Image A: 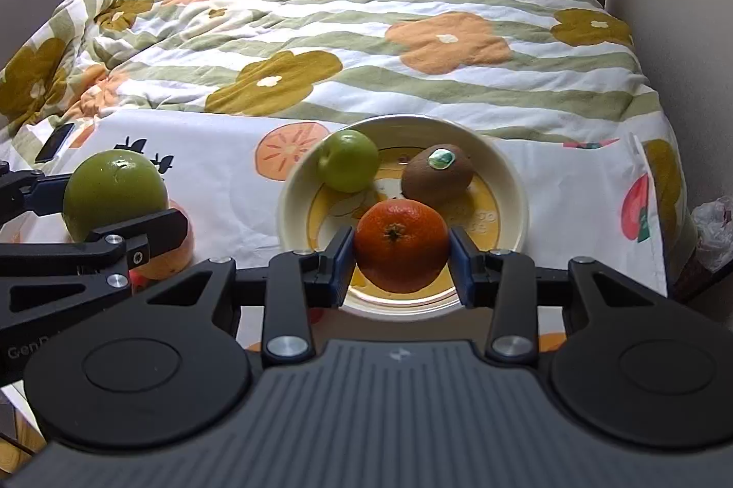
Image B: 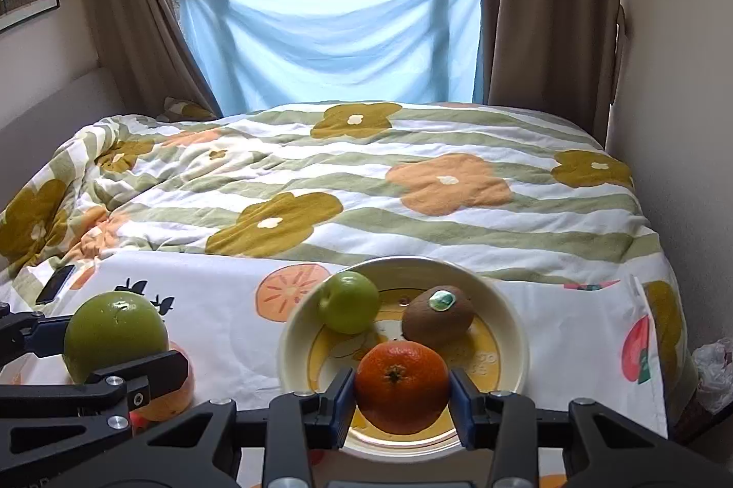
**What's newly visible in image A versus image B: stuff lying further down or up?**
down

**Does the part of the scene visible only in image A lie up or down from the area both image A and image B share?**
down

